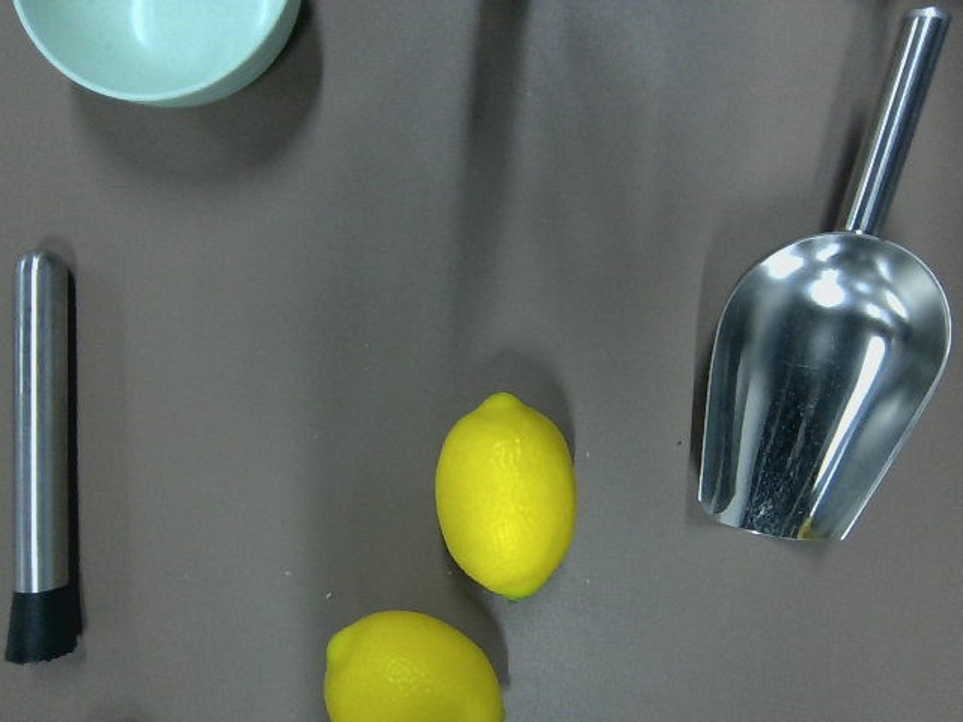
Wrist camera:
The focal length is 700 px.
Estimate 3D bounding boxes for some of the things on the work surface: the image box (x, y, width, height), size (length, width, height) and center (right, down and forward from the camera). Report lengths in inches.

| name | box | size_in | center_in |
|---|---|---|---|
| metal scoop | [700, 8, 251, 530] | [9.0, 3.6, 2.2] | [6.2, -1.2, 12.3] |
| metal muddler | [6, 251, 74, 412] | [8.0, 1.0, 1.2] | [-8.8, 1.9, 14.1] |

